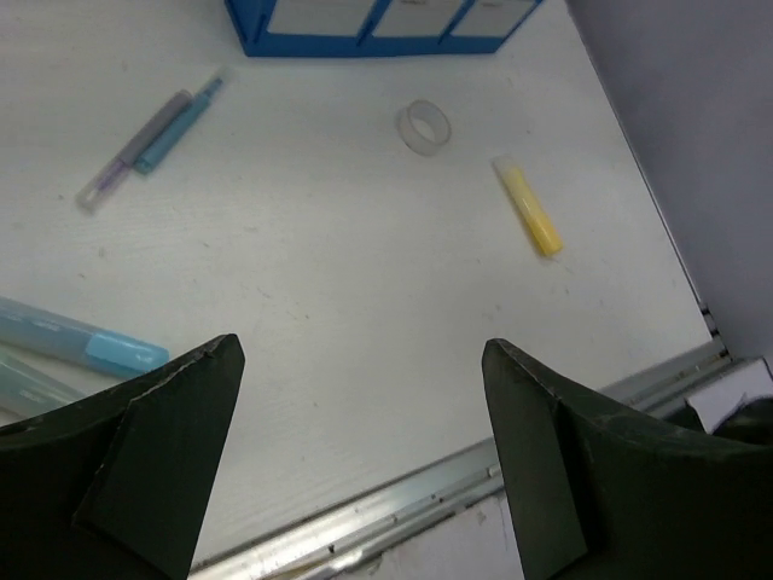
Toward which side of the photo does the silver rail at (x=399, y=508) have to be moved to sit in line with the gripper? Left.
Say right or left: where are the gripper jaws relative to the light blue pen at (x=86, y=341) in the photo? Right.
Does a 20 cm forward stroke of the gripper carry the fingertips past the light blue pen at (x=86, y=341)? Yes or no? Yes.
